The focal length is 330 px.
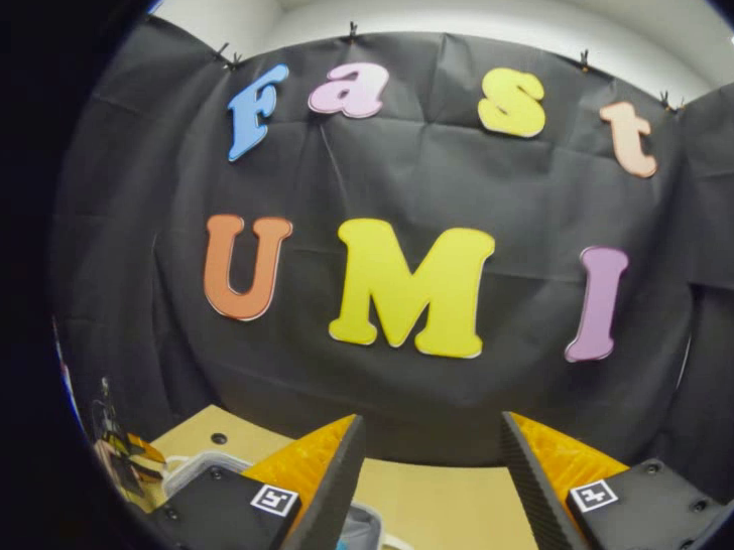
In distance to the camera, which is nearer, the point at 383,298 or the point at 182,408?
the point at 383,298

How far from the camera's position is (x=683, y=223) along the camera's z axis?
1.913 ft

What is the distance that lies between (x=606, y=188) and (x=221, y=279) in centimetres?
106.3

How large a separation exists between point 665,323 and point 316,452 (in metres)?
0.960

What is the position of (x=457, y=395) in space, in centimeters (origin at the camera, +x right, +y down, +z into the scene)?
(18.7, 30.1, 62.8)

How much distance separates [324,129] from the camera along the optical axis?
2.521ft

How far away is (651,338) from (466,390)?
549 mm

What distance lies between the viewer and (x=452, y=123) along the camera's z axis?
27.61 inches

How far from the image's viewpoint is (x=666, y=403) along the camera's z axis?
55.2 cm

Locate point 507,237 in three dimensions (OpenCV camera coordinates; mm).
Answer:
(303, -95, 636)

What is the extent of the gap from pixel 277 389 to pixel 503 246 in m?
0.680

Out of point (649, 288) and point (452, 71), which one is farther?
point (452, 71)

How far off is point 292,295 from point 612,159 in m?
0.935

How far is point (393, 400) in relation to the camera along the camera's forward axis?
2.171 feet

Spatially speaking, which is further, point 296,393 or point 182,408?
point 182,408

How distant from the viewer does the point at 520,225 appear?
0.635 metres

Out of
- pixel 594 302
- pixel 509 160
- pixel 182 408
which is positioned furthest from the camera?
pixel 182 408

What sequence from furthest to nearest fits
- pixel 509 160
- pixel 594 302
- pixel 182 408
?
pixel 182 408 > pixel 509 160 > pixel 594 302

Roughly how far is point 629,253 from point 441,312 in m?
0.506

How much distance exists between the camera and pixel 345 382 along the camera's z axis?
0.692 meters

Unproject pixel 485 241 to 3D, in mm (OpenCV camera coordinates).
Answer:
(253, -84, 644)

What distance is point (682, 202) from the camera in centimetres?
58.3

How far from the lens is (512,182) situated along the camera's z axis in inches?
25.83
